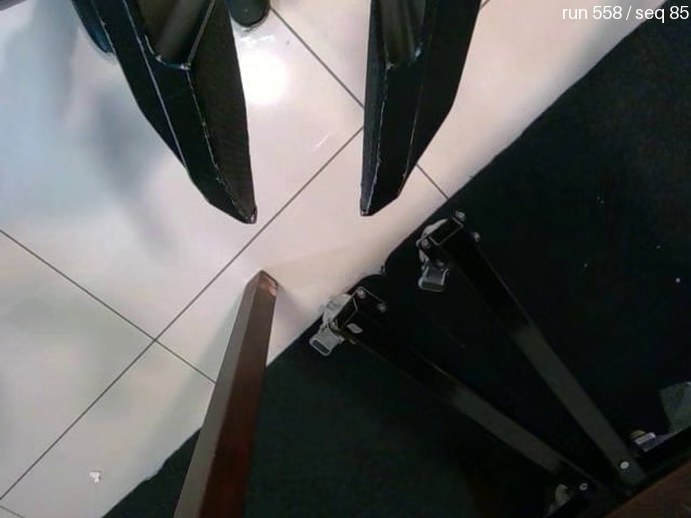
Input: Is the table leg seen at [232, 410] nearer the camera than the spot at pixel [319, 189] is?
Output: Yes
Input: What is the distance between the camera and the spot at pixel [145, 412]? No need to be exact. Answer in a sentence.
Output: The camera sees the spot at pixel [145, 412] at a depth of 86 cm.
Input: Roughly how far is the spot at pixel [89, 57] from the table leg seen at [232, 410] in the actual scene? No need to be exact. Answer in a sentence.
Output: The Euclidean distance from the spot at pixel [89, 57] to the table leg seen at [232, 410] measures 56 cm.
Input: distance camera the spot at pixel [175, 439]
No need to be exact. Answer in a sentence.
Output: From the viewpoint of this photo, the spot at pixel [175, 439] is 88 cm away.
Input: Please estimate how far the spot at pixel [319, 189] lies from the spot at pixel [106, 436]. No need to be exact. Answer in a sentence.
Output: Measured point to point, the spot at pixel [319, 189] and the spot at pixel [106, 436] are 66 cm apart.
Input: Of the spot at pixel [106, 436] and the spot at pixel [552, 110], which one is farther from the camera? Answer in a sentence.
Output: When the spot at pixel [552, 110] and the spot at pixel [106, 436] are compared by camera distance, the farther is the spot at pixel [106, 436].
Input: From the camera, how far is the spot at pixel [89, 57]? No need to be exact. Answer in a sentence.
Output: The depth at the spot at pixel [89, 57] is 64 cm.
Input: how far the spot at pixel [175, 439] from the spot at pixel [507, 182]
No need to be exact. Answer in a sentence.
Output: The vector from the spot at pixel [175, 439] to the spot at pixel [507, 182] has a length of 81 cm.
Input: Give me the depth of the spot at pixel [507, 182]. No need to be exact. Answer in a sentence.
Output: From the viewpoint of this photo, the spot at pixel [507, 182] is 73 cm away.
